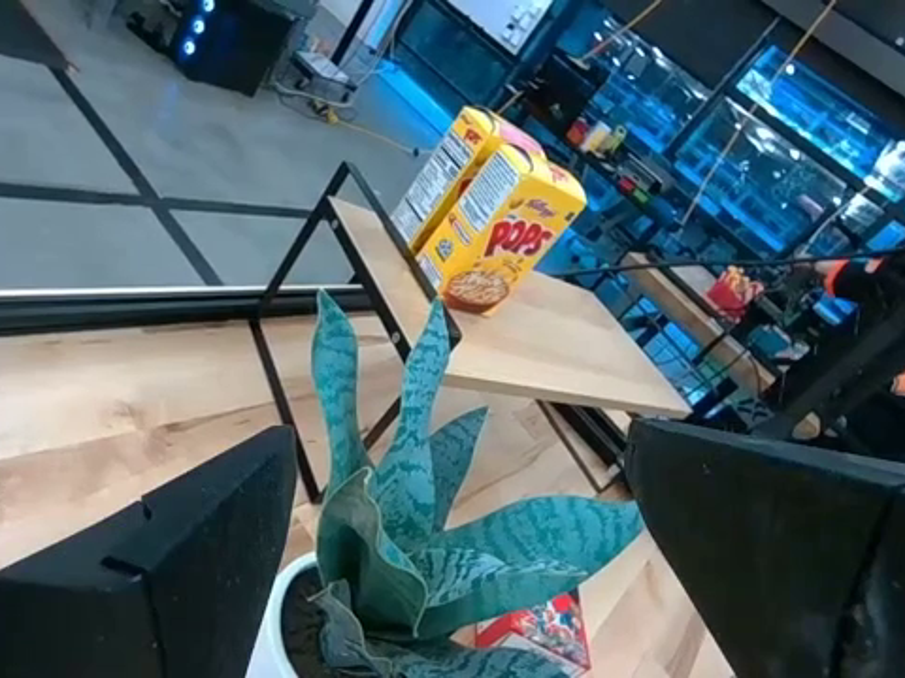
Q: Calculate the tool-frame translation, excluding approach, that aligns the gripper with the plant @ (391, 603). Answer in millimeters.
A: 16 mm left, 130 mm down
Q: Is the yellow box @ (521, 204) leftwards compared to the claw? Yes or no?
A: no
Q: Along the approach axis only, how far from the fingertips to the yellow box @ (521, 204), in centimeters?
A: 34.8 cm
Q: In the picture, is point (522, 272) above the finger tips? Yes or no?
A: yes
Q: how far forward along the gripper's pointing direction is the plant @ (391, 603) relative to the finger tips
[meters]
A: 0.101 m
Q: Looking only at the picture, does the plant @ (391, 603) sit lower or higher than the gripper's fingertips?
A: lower
